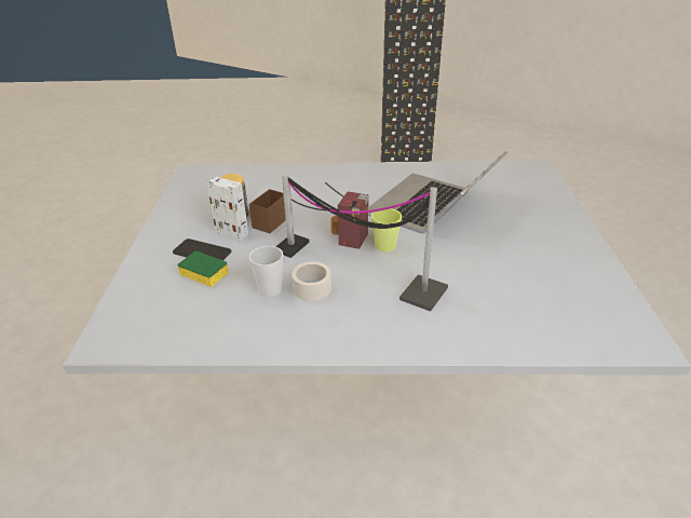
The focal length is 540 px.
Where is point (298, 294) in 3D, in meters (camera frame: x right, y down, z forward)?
(-0.116, 0.085, 1.320)

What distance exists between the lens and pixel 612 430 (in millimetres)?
2107

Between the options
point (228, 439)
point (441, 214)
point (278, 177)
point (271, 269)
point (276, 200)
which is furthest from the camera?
point (228, 439)

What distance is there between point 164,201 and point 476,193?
1.001 meters

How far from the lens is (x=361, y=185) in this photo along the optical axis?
1.796m

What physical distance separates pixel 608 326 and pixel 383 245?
574mm

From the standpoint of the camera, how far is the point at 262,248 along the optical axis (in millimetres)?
1323

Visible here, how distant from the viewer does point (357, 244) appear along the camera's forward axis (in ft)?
4.875

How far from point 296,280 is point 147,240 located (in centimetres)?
52.1

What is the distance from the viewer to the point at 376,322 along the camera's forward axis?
4.114 ft

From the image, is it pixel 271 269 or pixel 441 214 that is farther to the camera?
pixel 441 214

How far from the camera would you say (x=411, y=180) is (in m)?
1.789

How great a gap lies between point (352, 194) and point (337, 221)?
96mm

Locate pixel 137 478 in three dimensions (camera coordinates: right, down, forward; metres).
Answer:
(-0.757, 0.798, 1.949)

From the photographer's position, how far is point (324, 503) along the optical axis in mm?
1870

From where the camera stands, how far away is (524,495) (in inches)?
74.41

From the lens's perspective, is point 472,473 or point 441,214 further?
point 472,473
